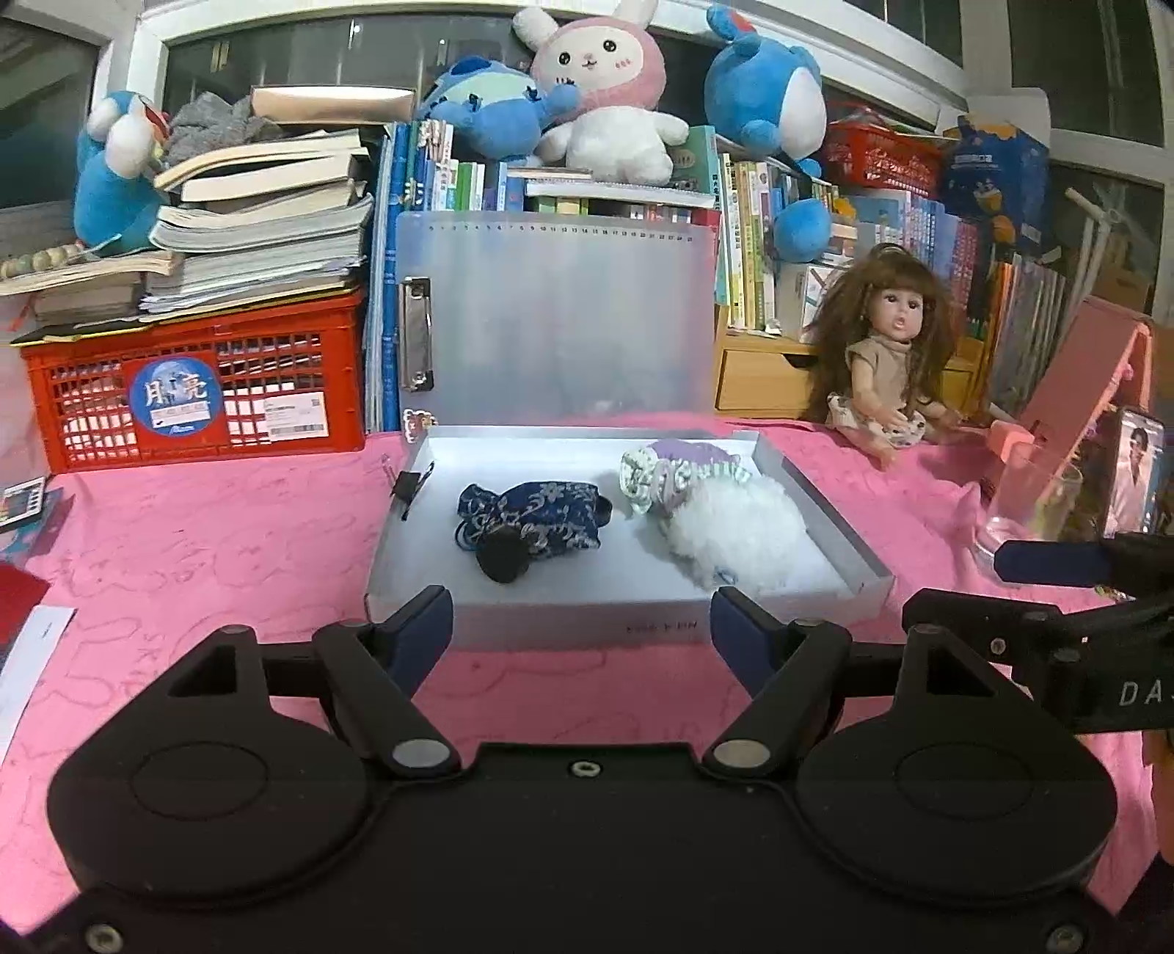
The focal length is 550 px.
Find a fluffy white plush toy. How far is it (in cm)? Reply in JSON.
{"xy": [735, 534], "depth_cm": 32.0}
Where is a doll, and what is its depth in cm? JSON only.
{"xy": [882, 323], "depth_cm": 55.1}
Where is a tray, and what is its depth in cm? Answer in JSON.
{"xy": [503, 617], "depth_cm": 26.3}
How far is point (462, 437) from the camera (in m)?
0.460
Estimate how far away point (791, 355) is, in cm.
62.8
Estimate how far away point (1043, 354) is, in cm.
70.5
